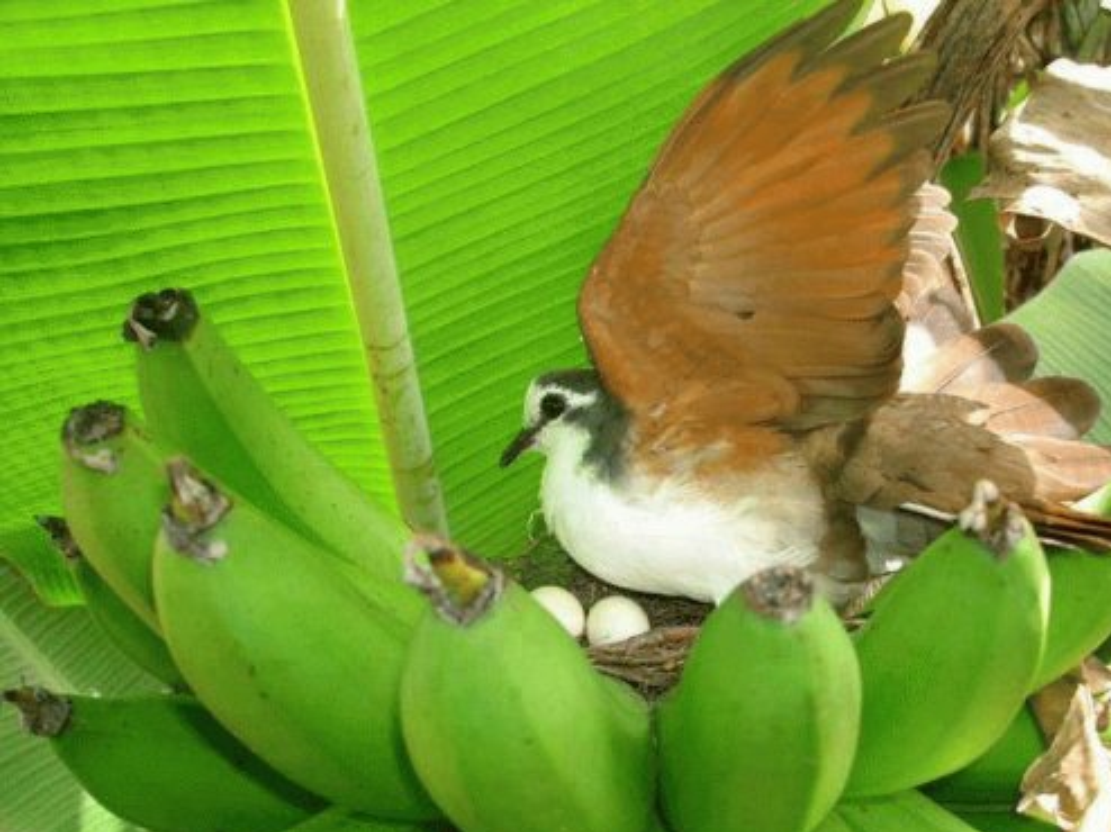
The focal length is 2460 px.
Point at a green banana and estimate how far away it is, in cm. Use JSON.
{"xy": [288, 648], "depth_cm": 71.0}
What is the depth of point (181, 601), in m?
0.696
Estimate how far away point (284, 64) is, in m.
0.907
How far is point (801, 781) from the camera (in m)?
0.703
